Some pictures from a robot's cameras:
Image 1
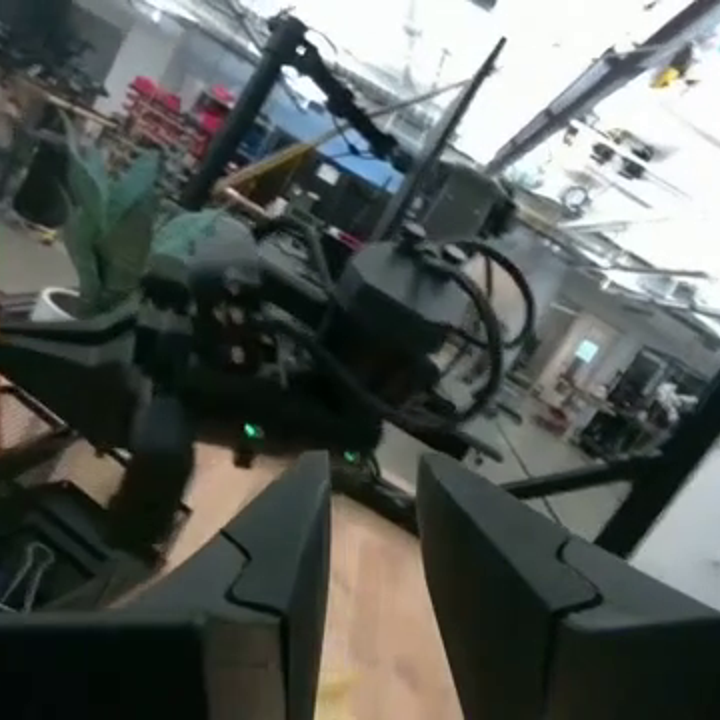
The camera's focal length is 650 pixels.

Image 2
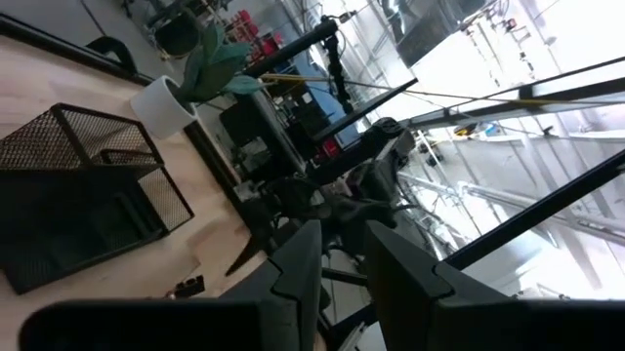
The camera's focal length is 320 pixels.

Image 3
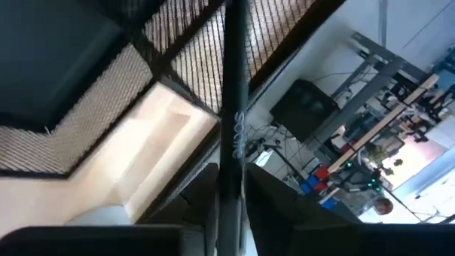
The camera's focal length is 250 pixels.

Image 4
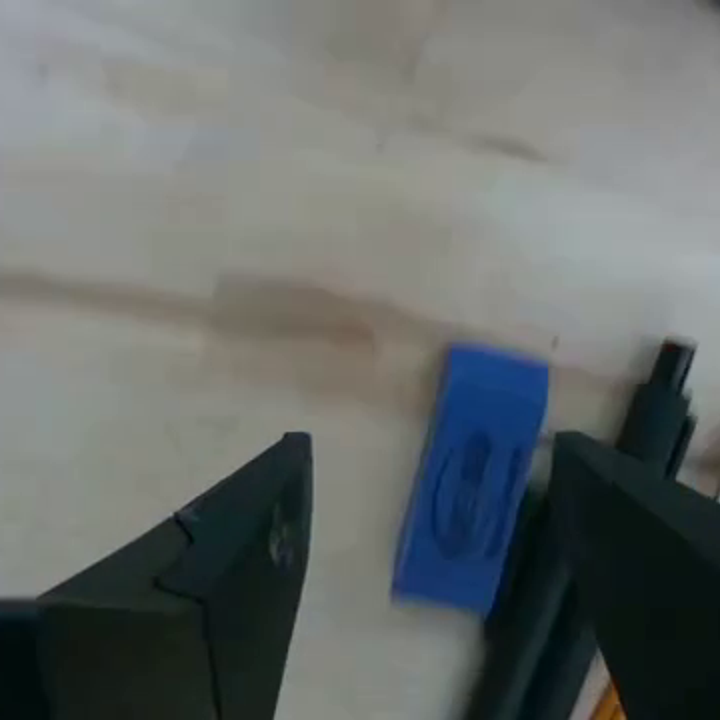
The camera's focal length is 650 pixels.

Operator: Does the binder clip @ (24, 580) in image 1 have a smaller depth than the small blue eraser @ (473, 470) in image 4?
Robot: no
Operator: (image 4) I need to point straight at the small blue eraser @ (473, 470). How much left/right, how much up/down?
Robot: right 0.7 cm and down 1.1 cm
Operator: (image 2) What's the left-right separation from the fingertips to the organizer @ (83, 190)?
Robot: left 21.9 cm
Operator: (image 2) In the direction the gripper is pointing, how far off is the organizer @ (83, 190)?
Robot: 16.3 cm
